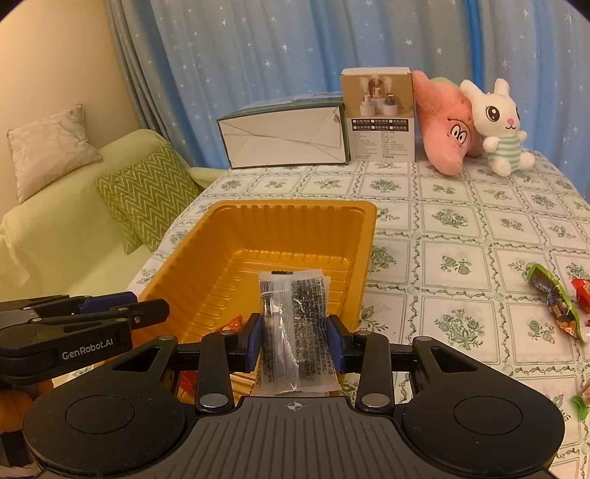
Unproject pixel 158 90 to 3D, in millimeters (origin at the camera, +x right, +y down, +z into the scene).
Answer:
(-667, -812, 1059)

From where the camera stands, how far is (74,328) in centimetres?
10.6

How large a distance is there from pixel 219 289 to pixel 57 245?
3.498 ft

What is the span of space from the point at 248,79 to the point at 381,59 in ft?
1.621

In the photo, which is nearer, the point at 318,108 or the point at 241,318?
the point at 241,318

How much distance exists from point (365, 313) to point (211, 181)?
3.485ft

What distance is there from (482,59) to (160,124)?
1.432 meters

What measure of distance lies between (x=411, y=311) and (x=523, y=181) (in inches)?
15.69

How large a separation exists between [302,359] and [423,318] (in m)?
0.168

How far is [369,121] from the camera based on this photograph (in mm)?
465

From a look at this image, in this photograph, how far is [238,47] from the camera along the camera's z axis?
0.778 metres

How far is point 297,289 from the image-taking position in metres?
0.149

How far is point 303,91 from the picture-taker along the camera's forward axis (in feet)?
2.571

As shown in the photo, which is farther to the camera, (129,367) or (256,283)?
(256,283)

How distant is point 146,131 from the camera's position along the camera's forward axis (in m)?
1.168

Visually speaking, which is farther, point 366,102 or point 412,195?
point 366,102

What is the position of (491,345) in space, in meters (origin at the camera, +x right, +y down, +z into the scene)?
(0.185, 0.085, 0.200)

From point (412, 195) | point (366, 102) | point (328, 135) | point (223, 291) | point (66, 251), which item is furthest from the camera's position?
point (66, 251)

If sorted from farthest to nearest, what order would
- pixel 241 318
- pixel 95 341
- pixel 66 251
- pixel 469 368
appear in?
pixel 66 251
pixel 241 318
pixel 95 341
pixel 469 368

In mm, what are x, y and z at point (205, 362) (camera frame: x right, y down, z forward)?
(-26, 32, 74)

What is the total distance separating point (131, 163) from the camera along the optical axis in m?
1.044

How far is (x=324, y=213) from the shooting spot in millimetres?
313

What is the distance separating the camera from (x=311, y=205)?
314 millimetres
